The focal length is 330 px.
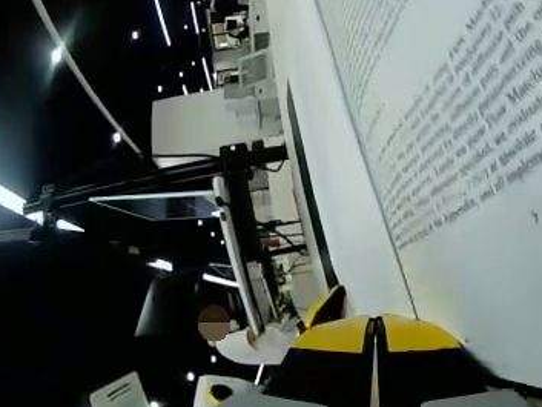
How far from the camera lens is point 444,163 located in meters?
0.07

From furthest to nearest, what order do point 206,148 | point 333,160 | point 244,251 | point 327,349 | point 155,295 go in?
point 206,148 → point 155,295 → point 244,251 → point 333,160 → point 327,349

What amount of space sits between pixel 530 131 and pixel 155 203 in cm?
61.5

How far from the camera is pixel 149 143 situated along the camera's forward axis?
15.106ft

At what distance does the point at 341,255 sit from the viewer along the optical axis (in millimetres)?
231

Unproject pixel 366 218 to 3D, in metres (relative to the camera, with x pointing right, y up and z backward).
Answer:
(0.043, -0.007, -0.143)

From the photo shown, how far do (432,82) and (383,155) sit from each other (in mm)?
44

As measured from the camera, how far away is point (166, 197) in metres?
0.53

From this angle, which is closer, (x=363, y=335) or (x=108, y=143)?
(x=363, y=335)

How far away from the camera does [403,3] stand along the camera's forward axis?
64 mm

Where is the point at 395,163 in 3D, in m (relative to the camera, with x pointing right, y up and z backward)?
(0.038, 0.012, -0.094)

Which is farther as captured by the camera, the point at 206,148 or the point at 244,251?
the point at 206,148

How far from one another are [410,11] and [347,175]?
104 millimetres

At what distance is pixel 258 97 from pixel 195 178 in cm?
307.1

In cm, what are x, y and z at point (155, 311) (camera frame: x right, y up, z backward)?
(-65.8, -57.5, -163.5)

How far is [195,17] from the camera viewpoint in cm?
512.4

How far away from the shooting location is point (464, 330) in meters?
0.07

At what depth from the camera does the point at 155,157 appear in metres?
4.56

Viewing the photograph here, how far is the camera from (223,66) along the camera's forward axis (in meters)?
5.09

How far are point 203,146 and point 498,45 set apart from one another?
4.49 metres

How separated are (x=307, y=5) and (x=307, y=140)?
125 millimetres

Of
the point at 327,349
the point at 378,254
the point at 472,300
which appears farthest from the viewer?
the point at 378,254

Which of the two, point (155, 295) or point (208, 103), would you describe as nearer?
point (155, 295)
